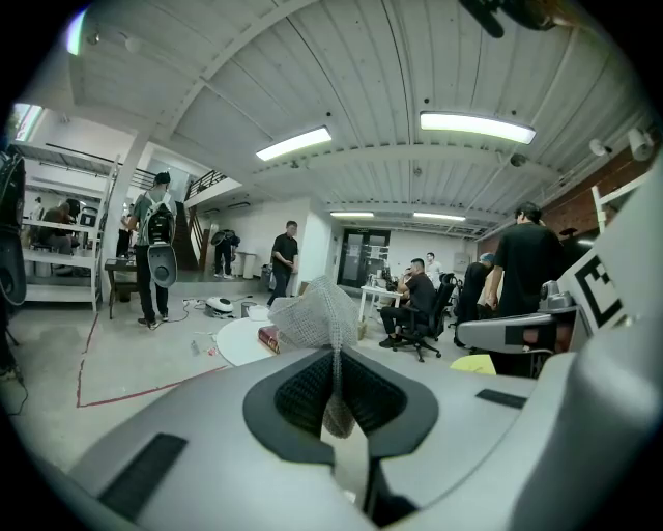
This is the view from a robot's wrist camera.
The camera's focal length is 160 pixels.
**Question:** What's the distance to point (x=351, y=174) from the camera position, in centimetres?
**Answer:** Looks like 283.6 cm.

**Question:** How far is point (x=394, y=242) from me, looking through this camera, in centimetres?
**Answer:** Estimated at 496.0 cm.

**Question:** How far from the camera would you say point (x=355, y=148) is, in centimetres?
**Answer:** The camera is 209.1 cm from point (x=355, y=148).

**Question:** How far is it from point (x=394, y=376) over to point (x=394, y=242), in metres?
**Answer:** Best guess: 5.354 m.

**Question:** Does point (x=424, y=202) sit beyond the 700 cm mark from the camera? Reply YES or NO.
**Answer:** NO

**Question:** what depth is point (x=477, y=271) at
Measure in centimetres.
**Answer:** 179.5 cm, roughly.

